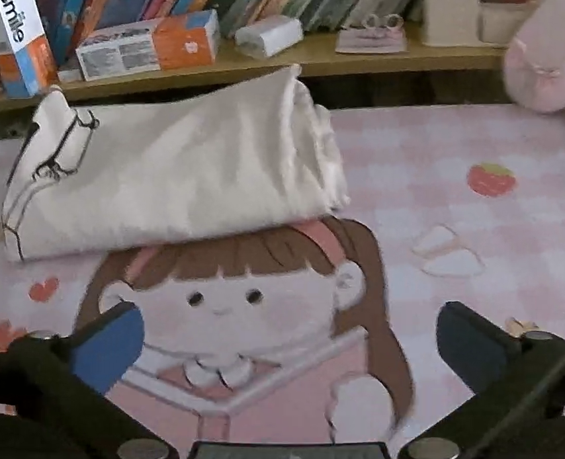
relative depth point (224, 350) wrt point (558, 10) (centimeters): -6.7
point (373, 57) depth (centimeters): 42.9
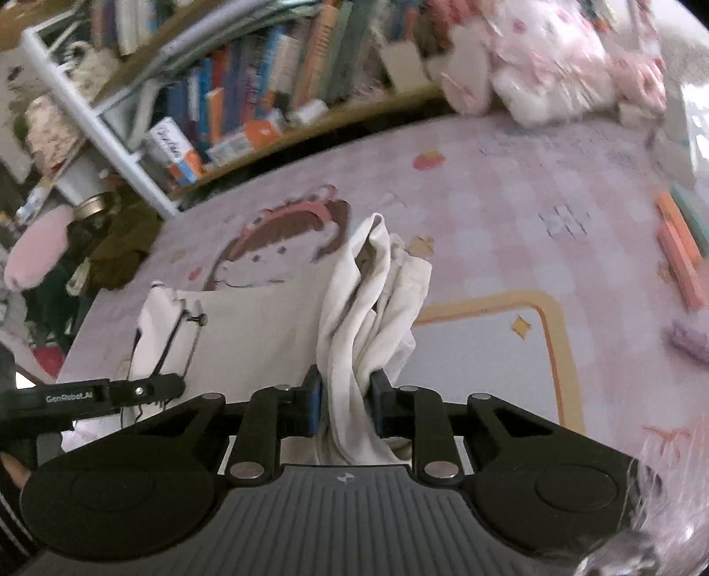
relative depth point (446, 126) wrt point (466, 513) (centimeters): 33.1
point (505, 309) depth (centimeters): 20.4
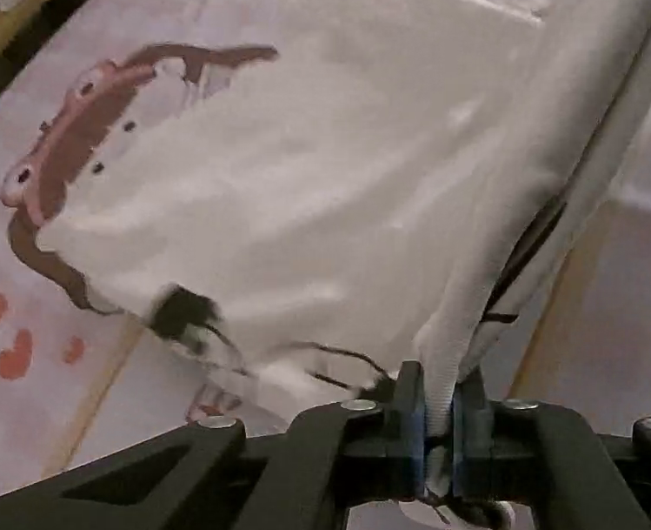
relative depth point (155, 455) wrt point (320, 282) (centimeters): -22.2
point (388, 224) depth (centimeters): 30.8
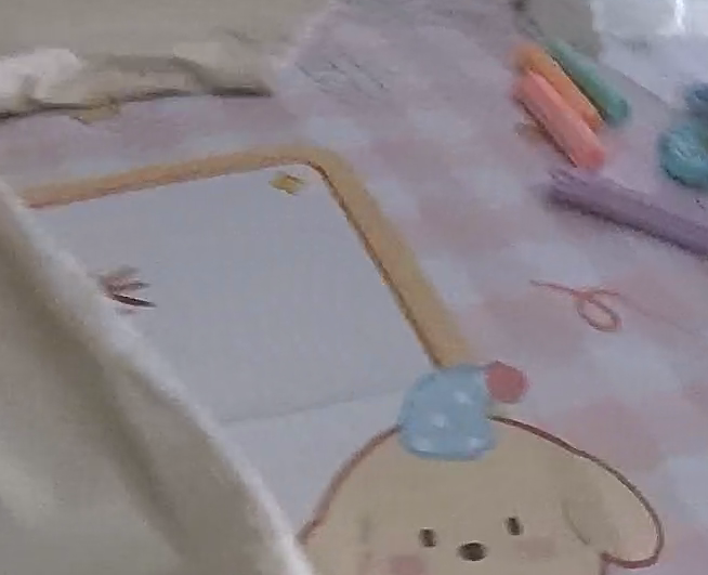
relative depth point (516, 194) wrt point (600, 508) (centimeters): 11.7
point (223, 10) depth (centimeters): 46.5
